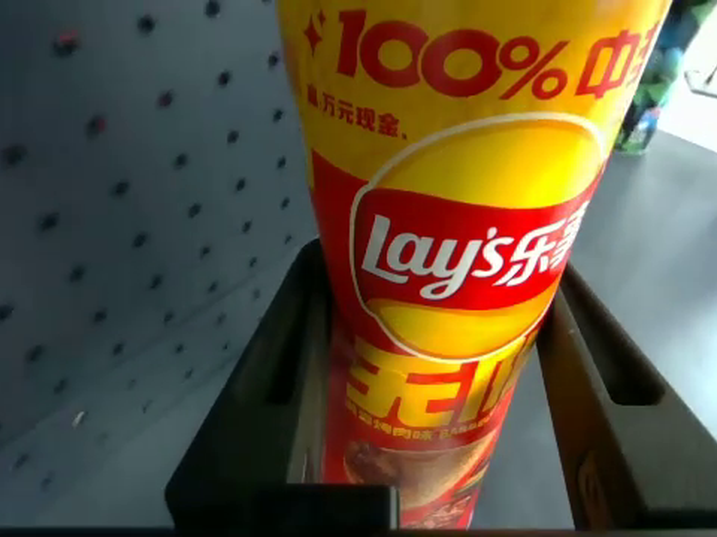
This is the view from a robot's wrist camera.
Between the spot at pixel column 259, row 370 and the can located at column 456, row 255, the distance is 3.7 cm.
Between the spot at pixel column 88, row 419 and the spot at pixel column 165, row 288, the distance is 7.6 cm.
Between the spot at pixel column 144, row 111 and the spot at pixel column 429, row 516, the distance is 18.5 cm.
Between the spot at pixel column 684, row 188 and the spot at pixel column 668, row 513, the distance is 48.7 cm.
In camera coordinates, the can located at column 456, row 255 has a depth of 7.3 cm.
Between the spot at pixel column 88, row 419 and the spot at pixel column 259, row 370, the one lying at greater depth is the spot at pixel column 88, row 419.
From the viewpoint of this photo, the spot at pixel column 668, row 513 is 5.8 cm away.
